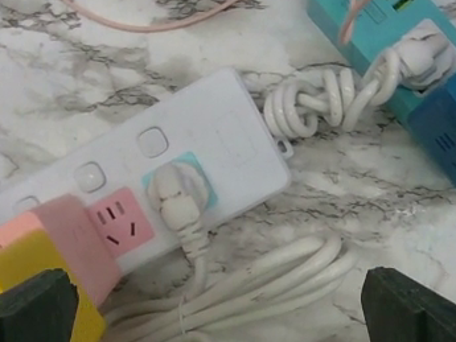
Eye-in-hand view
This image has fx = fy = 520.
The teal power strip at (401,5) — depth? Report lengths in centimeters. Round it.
Roughly 29 centimeters.
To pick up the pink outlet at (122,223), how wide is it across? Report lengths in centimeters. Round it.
Somewhere near 3 centimeters.
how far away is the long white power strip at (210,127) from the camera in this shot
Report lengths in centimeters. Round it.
It's 29 centimeters away.
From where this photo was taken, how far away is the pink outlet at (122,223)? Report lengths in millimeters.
Estimated at 302 millimeters.
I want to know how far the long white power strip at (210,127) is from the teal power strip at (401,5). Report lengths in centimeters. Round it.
About 13 centimeters, straight-line.
